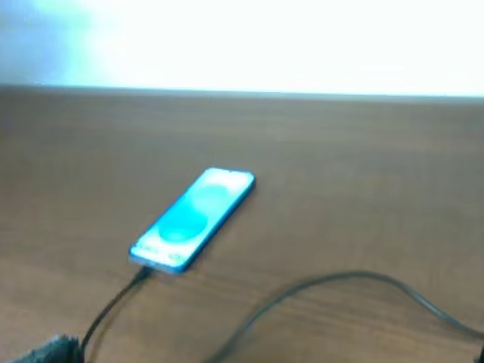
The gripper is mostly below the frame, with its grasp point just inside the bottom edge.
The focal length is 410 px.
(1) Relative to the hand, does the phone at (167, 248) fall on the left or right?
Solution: Left.
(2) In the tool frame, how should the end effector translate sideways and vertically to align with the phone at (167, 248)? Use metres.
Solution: 0.122 metres left, 0.140 metres down.
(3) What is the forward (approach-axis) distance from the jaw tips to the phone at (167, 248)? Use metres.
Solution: About 0.297 metres.
